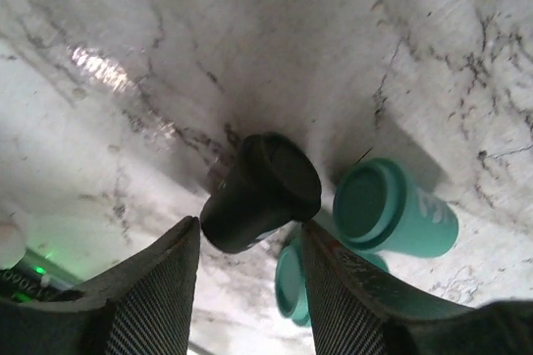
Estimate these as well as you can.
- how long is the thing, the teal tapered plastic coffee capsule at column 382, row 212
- About 0.045 metres.
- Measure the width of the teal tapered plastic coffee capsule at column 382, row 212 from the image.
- I'd estimate 0.030 metres.
